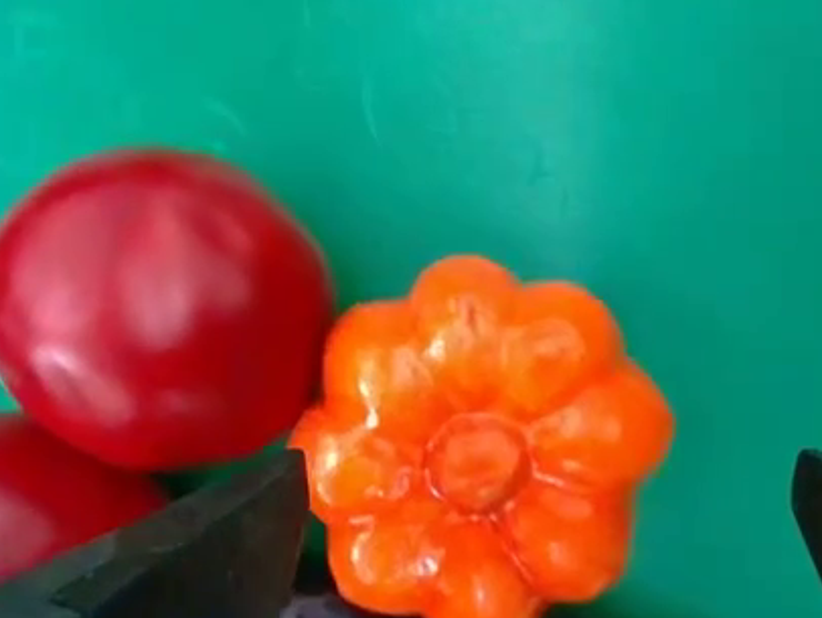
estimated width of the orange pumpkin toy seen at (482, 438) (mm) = 69
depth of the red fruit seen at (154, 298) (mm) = 122
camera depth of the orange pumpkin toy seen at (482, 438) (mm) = 132
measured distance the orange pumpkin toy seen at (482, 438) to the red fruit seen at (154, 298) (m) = 0.07
